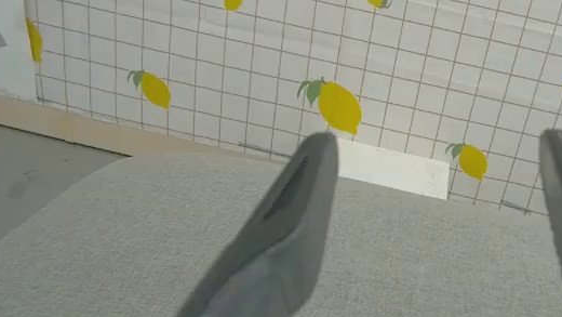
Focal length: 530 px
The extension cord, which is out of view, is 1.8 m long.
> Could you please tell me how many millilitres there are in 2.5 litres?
There are 2,500 millilitres in 2.5 litres.
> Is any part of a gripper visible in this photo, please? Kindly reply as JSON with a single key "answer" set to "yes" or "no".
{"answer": "yes"}
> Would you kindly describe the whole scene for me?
Two dark gripper fingers reach over a rounded, light grey surface with a woven texture. Behind it is a white covering with a grid of lines and a pattern of yellow lemons with green leaves. A plain grey surface shows at the left.
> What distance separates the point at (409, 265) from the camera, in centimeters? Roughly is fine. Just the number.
36
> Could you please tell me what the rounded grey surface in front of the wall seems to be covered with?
It seems to be covered with a woven fabric.
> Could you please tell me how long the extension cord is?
The extension cord is 1.8 m long.
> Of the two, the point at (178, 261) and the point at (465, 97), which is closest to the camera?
point at (178, 261)
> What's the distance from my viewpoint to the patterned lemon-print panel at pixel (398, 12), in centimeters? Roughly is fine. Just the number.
86
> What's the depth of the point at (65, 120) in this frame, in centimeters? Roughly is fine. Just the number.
117
